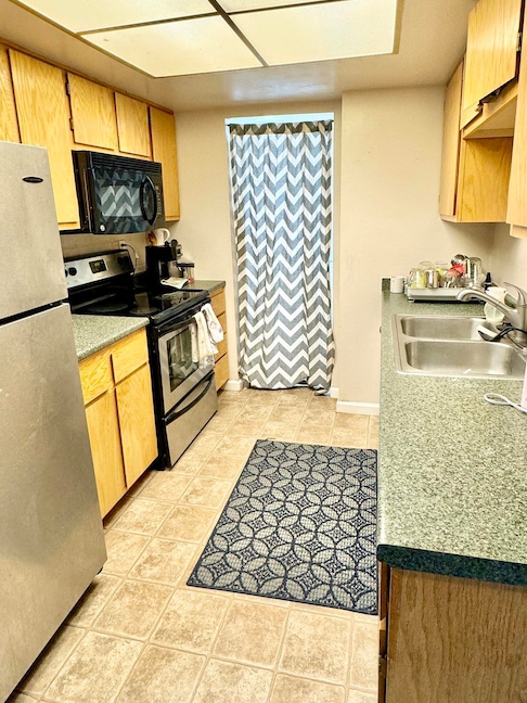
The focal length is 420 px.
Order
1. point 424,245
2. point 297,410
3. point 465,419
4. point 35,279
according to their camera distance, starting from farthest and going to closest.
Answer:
point 297,410, point 424,245, point 35,279, point 465,419

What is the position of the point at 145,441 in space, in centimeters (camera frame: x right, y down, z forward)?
(-64, 48, 241)

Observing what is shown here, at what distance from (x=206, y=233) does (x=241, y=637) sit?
104 inches

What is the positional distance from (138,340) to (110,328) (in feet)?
0.58

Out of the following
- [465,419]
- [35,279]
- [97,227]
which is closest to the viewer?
[465,419]

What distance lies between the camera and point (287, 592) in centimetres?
179

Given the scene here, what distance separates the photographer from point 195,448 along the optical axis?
2.84 meters

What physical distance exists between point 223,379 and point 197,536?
156 centimetres

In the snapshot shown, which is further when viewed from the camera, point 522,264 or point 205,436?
point 205,436

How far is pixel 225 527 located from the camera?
7.02 ft

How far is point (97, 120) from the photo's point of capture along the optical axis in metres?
2.26

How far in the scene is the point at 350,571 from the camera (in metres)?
1.86

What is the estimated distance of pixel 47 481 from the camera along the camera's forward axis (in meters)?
1.49

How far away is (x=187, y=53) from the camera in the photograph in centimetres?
182

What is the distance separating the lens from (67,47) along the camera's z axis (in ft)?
5.82

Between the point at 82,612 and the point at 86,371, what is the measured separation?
0.93m

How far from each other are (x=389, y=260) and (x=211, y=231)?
1.41m

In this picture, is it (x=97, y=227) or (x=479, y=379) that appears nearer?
(x=479, y=379)

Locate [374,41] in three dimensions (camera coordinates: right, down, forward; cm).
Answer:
(48, -135, 169)

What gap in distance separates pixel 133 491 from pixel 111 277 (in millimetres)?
1337

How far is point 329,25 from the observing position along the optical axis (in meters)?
1.52

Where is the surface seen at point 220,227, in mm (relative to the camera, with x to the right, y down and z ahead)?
(-337, -997, 3282)

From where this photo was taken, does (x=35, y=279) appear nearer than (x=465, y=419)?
No
